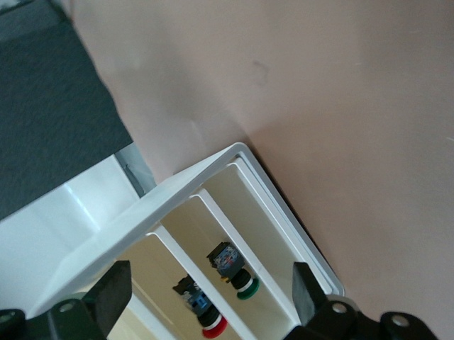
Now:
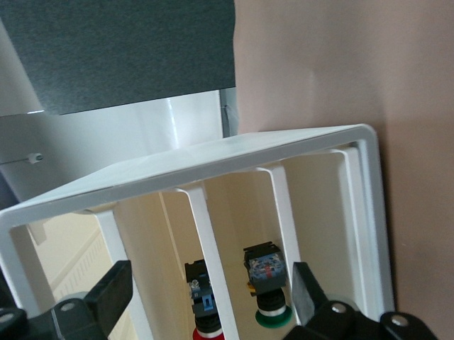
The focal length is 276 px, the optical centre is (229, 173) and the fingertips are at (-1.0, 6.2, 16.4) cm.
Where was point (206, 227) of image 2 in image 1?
[177, 248]
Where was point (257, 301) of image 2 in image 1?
[232, 284]
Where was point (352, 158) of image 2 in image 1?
[241, 164]
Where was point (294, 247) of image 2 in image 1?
[237, 236]
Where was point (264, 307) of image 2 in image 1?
[239, 286]
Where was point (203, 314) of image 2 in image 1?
[202, 311]
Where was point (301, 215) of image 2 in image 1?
[231, 214]
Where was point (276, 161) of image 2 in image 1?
[198, 186]
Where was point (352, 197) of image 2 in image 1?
[253, 187]
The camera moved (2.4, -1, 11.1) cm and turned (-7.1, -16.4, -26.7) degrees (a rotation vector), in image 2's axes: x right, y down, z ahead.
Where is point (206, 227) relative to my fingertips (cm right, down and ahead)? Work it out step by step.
Match in image 1: (177, 248)
Lens distortion: small
Without the rotation = (177, 248) rotated by (7.1, 16.4, 26.7) degrees = (235, 200)
Parallax in x = 235 - 206 = 29 px
Pixels from centre = 235 - 229 = 6 px
Depth = (focal length × move right - pixels from centre × move ahead) / parallax = (276 × 2.4 - 6 × 11.1) / 29 = (662.4 - 66.6) / 29 = 595.8 / 29 = 20.5 cm
Right of the camera = (x - centre x) × depth / focal length = (206 - 229) × 20.5 / 276 = -1.7 cm
Down from the camera = (y - centre y) × depth / focal length = (227 - 173) × 20.5 / 276 = 4.0 cm
From the fingertips = (right, down, depth) - fingertips = (-1.7, 4.0, 20.5) - (-1.0, 6.2, 16.4) = (-0.7, -2.2, 4.1) cm
Is that point where the fingertips would close? no
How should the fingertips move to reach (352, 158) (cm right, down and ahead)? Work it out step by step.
Match in image 1: (241, 164)
Lens distortion: small
Without the rotation = (241, 164) rotated by (7.1, 16.4, 26.7) degrees = (332, 155)
Parallax in x = 332 - 352 = -20 px
Pixels from centre = 332 - 229 = 103 px
Depth = (focal length × move right - pixels from centre × move ahead) / parallax = (276 × 2.4 - 103 × 11.1) / (-20) = (662.4 - 1143.3) / (-20) = -480.9 / (-20) = 24.0 cm
Right of the camera = (x - centre x) × depth / focal length = (352 - 229) × 24.0 / 276 = 10.7 cm
Down from the camera = (y - centre y) × depth / focal length = (158 - 173) × 24.0 / 276 = -1.3 cm
From the fingertips = (right, down, depth) - fingertips = (10.7, -1.3, 24.0) - (-1.0, 6.2, 16.4) = (11.7, -7.5, 7.6) cm
Is that point where the fingertips would close? no
